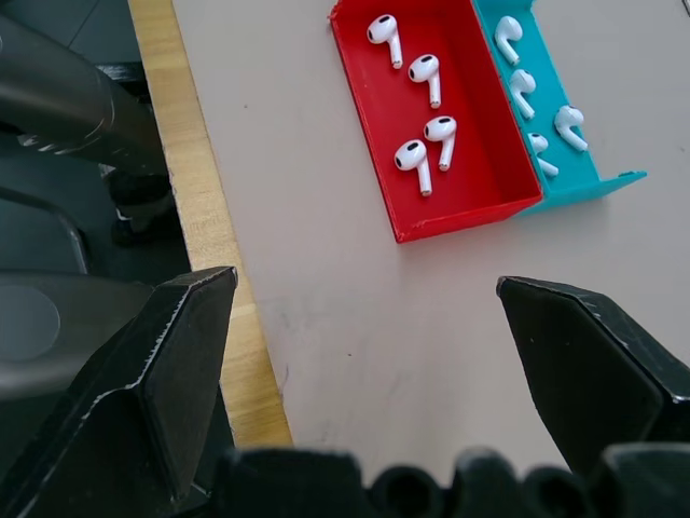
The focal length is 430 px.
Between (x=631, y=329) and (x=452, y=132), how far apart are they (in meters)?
0.20

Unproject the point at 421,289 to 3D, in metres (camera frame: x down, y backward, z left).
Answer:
(0.018, -0.230, -0.044)

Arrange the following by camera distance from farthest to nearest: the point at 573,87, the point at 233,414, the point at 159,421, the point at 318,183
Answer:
the point at 573,87 > the point at 318,183 > the point at 233,414 > the point at 159,421

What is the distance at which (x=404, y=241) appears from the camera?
0.23 m

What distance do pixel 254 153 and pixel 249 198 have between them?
26 millimetres

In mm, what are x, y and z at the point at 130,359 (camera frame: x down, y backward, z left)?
(15, -60, 30)

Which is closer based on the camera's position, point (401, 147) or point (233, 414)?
point (233, 414)

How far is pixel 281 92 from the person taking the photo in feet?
0.80

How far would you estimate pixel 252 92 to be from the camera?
239 millimetres

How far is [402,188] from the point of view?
0.24 m

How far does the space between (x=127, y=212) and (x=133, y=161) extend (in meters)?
0.19

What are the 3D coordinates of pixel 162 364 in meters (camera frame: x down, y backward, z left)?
(0.016, -0.062, 0.026)

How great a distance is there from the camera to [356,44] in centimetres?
25.8

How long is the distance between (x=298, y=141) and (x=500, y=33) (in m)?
0.16

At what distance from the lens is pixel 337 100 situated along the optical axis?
0.819 ft

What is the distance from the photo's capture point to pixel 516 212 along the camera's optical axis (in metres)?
0.24

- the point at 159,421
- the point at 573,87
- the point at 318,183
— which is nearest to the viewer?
the point at 159,421

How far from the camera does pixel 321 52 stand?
0.837 ft

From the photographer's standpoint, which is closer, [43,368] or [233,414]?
[233,414]

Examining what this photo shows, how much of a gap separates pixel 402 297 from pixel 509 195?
3.43 inches

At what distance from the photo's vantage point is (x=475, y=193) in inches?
9.80

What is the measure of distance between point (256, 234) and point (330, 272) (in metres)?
0.04

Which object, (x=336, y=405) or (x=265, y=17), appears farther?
(x=265, y=17)
